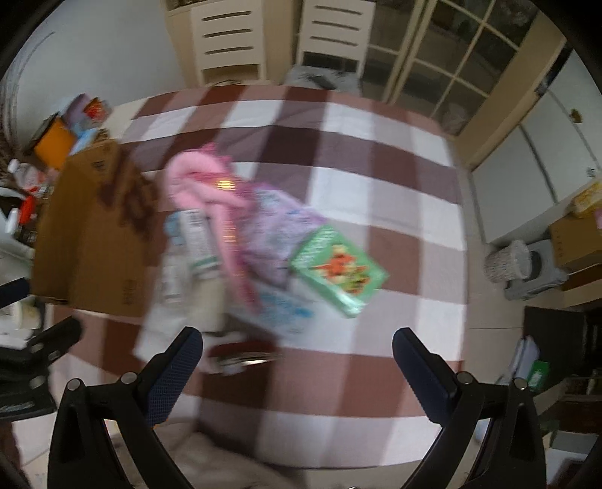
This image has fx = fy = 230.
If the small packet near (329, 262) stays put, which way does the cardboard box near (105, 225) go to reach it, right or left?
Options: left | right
right

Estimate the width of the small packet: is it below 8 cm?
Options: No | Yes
No

